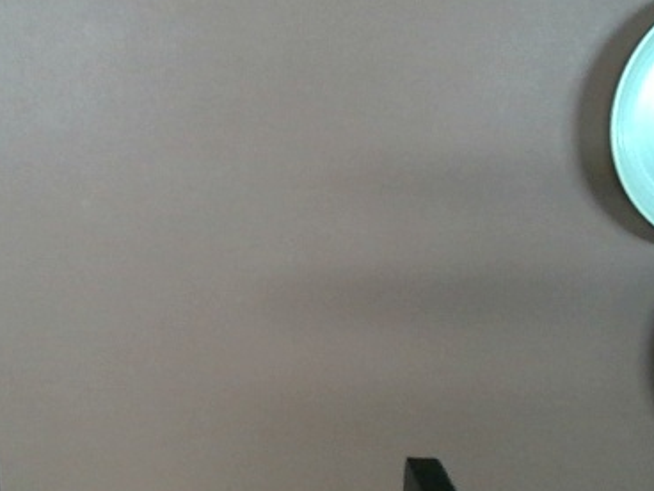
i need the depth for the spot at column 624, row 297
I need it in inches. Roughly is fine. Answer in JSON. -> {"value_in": 23}
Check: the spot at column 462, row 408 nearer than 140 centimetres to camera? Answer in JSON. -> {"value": true}
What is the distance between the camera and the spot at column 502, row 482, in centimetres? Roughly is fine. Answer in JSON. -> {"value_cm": 60}
